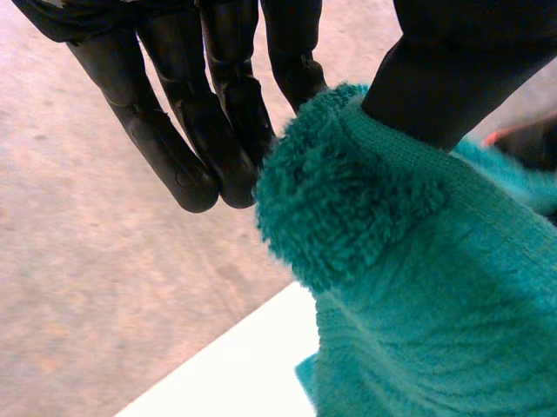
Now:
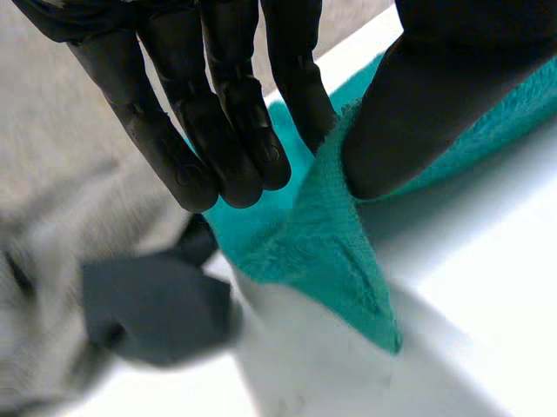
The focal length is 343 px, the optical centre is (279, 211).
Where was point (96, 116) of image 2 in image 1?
[45, 369]
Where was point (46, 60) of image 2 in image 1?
[8, 319]
